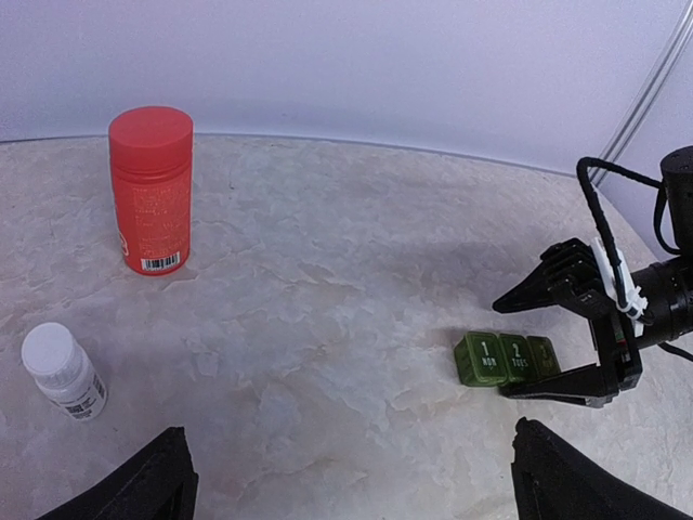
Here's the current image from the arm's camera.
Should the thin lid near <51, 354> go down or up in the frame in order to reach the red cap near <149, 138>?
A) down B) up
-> B)
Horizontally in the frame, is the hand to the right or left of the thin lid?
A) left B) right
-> B)
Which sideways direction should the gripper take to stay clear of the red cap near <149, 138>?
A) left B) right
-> B)
